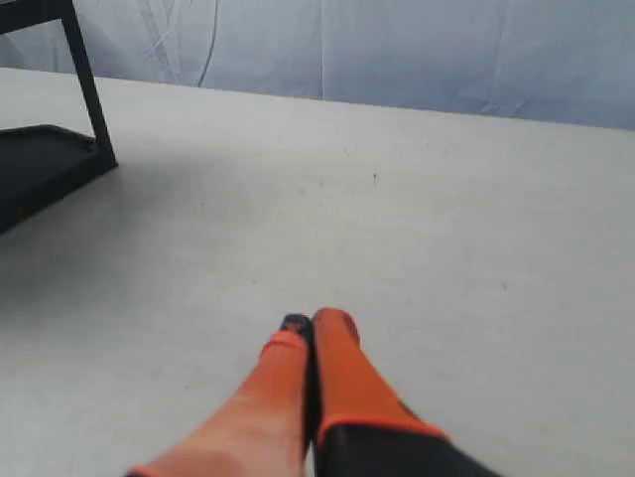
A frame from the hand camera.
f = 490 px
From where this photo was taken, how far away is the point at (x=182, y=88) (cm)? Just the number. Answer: 72.8
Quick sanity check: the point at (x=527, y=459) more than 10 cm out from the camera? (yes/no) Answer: Yes.
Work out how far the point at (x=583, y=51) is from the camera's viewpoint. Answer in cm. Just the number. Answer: 61.7
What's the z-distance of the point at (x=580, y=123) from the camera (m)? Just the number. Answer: 0.666
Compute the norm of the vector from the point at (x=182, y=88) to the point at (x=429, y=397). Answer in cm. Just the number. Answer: 58.3
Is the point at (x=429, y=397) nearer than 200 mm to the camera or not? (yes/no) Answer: No.
